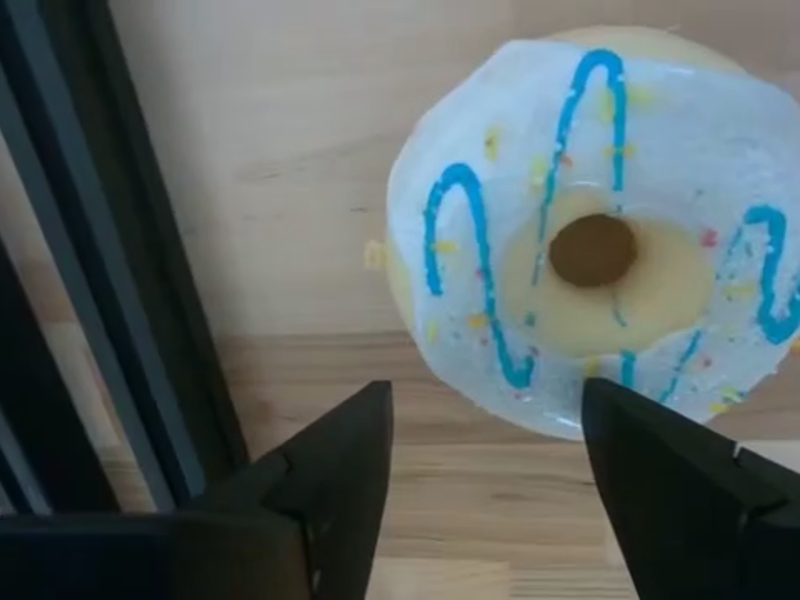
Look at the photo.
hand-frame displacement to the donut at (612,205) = Right 1.8 cm, up 4.0 cm, back 0.6 cm.
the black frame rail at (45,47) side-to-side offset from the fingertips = Left 8.9 cm.
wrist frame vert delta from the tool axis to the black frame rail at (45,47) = Up 6.7 cm.
